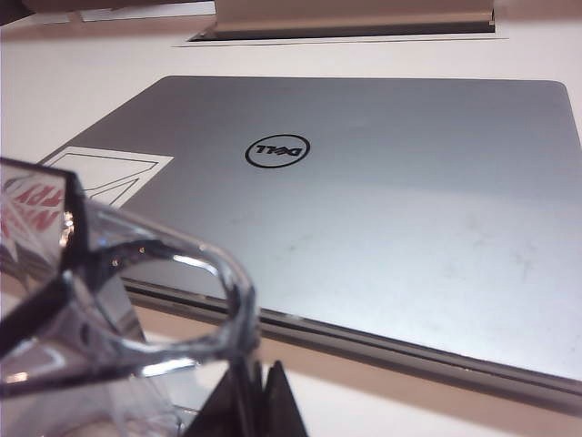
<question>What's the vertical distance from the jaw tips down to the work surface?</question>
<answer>57 millimetres</answer>
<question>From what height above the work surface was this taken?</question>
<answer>144 millimetres</answer>
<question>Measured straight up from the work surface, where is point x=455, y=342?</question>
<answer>19 millimetres</answer>
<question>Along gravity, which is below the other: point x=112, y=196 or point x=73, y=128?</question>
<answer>point x=73, y=128</answer>
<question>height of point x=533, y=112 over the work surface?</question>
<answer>20 millimetres</answer>
